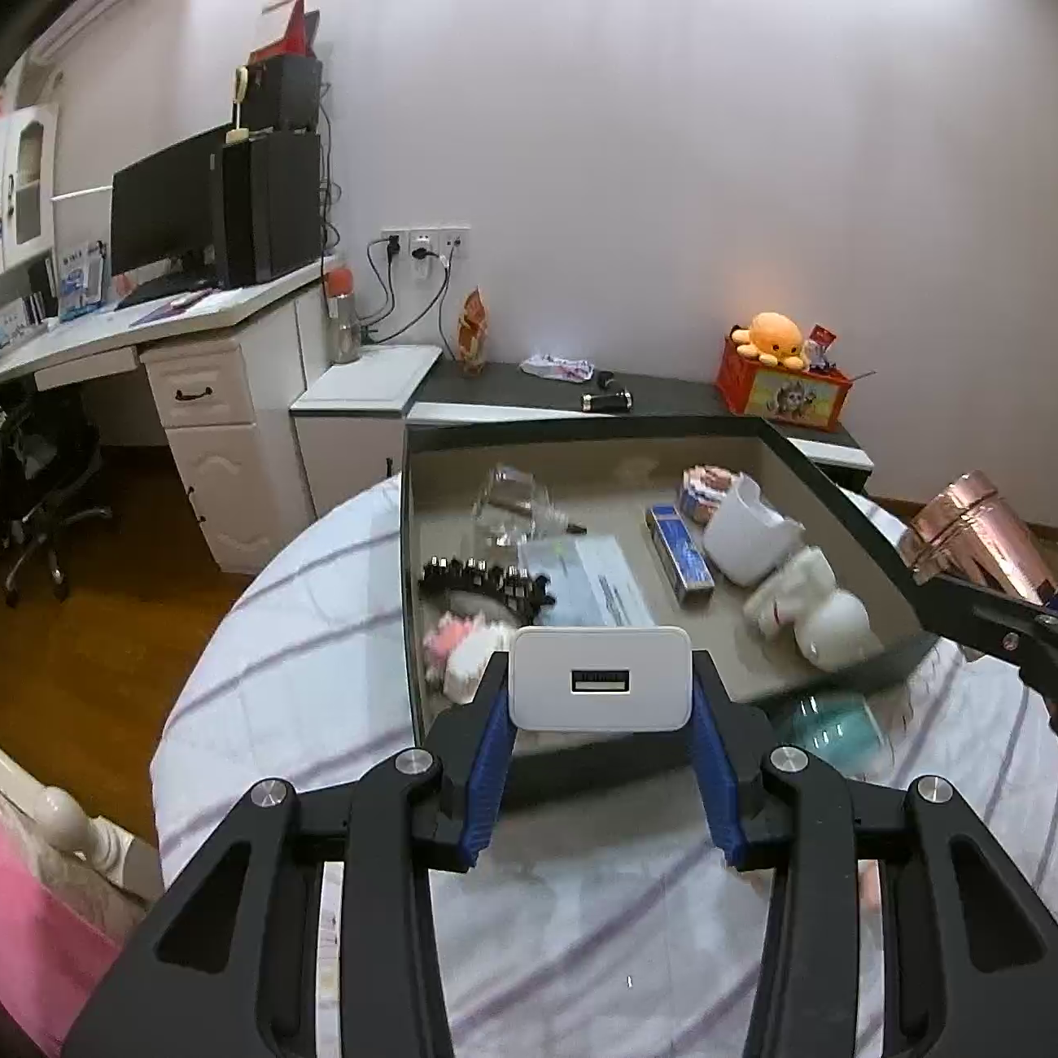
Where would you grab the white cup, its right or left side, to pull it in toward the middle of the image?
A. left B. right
A
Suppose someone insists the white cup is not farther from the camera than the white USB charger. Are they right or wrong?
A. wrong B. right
A
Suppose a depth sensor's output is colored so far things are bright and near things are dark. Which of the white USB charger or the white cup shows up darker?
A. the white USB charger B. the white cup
A
